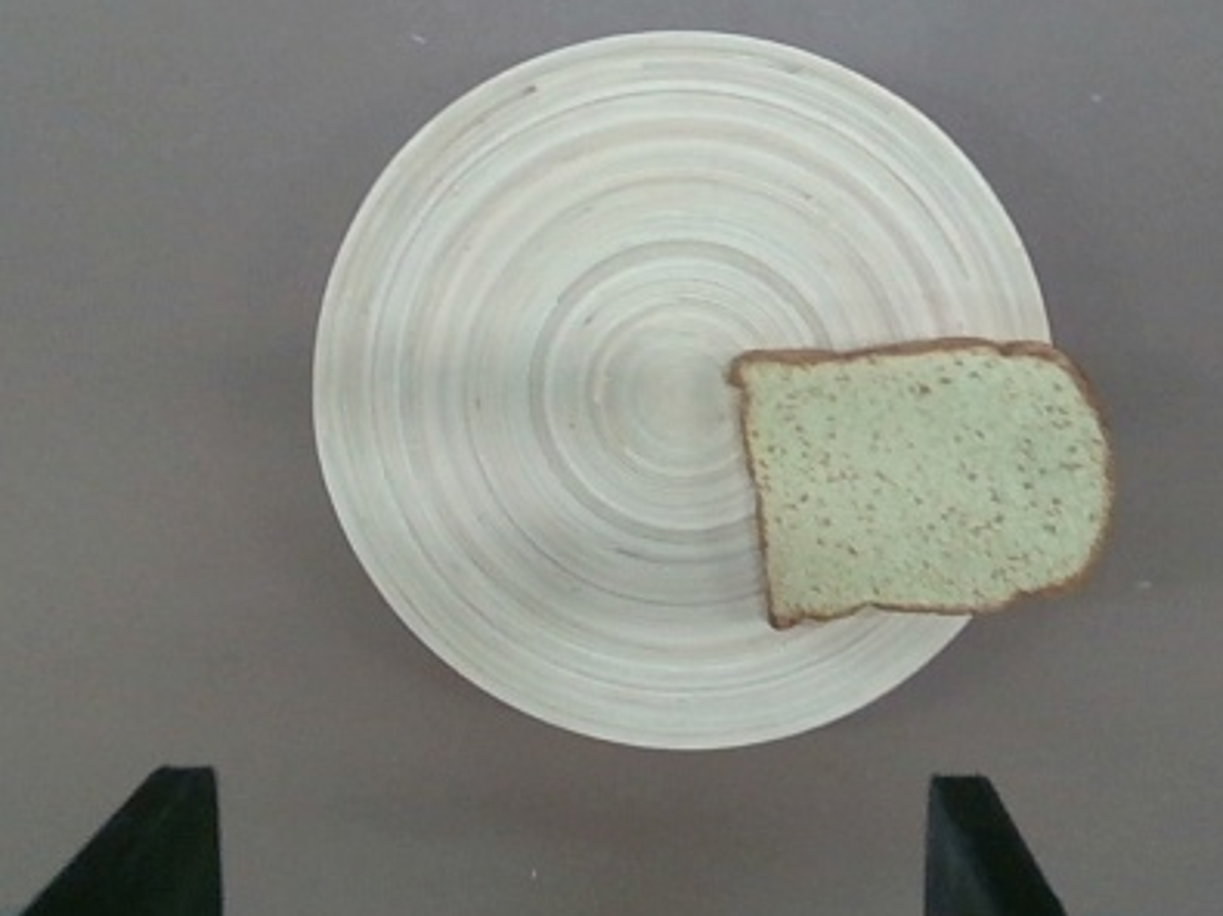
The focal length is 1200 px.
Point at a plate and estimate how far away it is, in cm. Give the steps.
Pixel: (654, 205)
Edge pixels: (564, 724), (765, 42)
Apparent size = √((765 - 564)² + (724 - 42)²) = 711 px
Real size ≈ 30.3 cm
Distance from the camera = focal length · real size / apparent size = 1200 · 30.3 / 711 = 51.1 cm
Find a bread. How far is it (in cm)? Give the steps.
Pixel: (930, 471)
Edge pixels: (756, 490), (1111, 461)
Apparent size = √((1111 - 756)² + (490 - 461)²) = 356 px
Real size ≈ 14.0 cm
Distance from the camera = focal length · real size / apparent size = 1200 · 14.0 / 356 = 47.2 cm
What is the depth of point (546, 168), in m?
0.488
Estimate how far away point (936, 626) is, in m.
0.503
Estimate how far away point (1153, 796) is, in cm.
54.4
